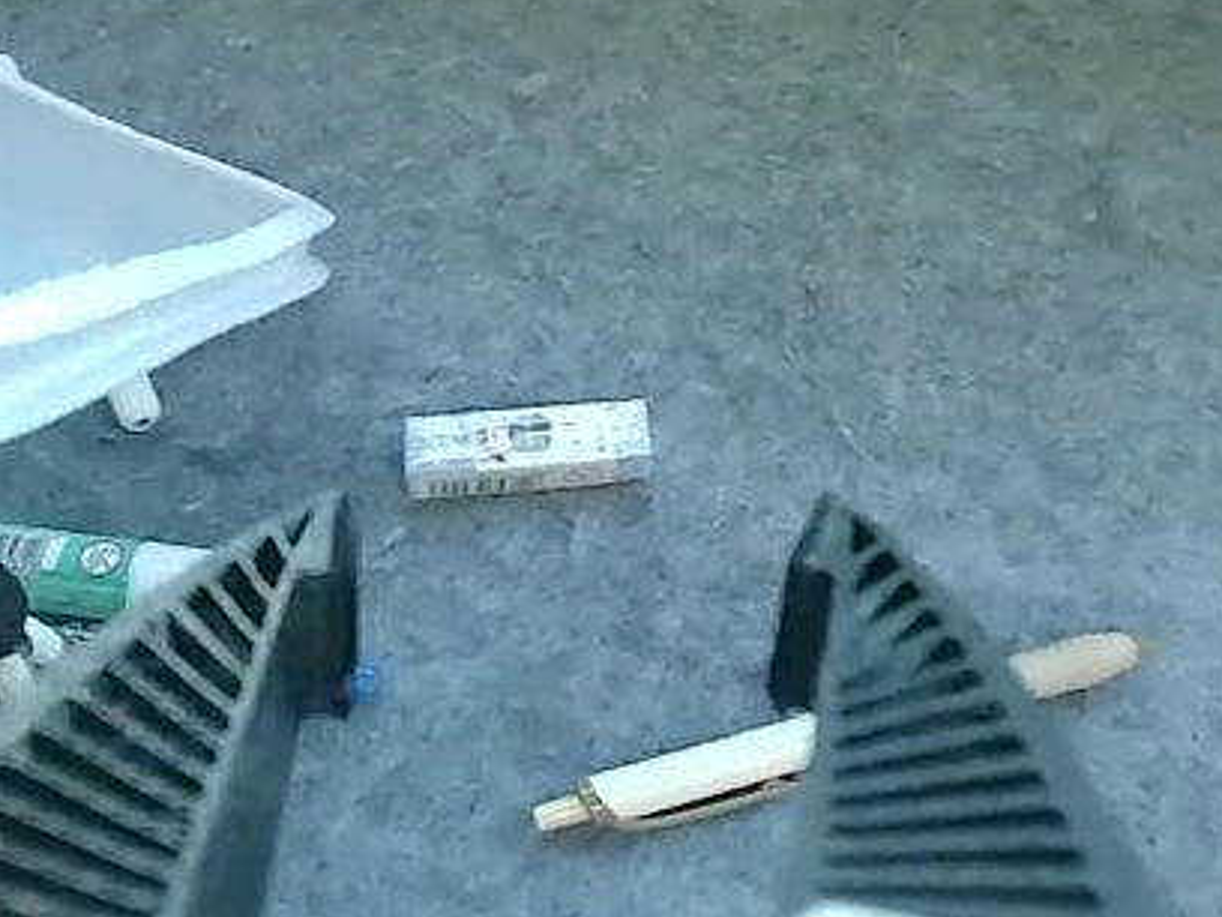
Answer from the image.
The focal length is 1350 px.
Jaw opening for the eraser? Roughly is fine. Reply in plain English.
Just about 0.02 metres.
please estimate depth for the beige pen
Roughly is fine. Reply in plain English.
About 0.29 metres.
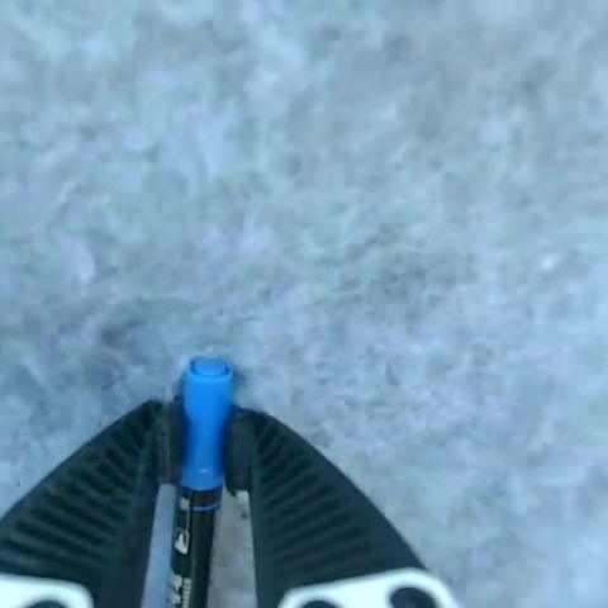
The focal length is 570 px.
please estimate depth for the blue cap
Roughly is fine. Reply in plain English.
About 0.11 metres.
